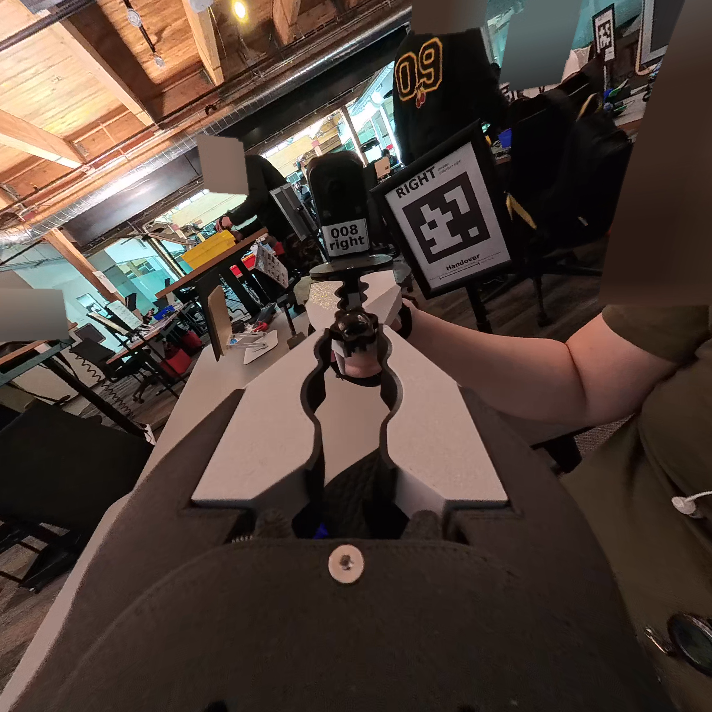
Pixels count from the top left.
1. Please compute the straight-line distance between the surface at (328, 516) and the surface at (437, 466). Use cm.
39.0
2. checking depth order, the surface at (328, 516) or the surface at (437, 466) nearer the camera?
surface at (437, 466)
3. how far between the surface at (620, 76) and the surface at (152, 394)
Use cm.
640.9
